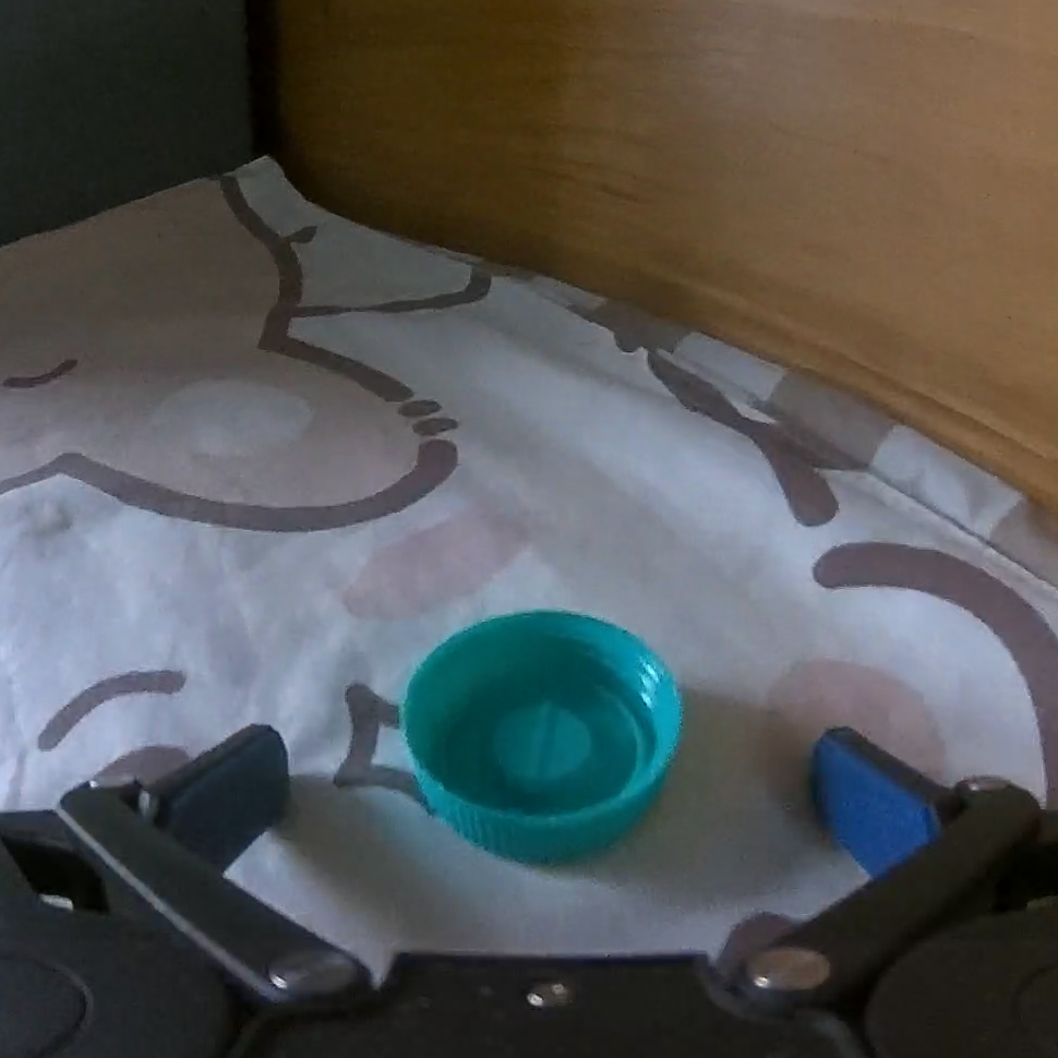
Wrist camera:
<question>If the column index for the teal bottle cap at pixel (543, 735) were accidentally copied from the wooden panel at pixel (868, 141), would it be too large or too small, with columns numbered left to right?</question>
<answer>too large</answer>
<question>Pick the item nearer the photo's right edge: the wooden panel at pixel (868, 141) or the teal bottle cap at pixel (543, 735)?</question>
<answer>the wooden panel</answer>
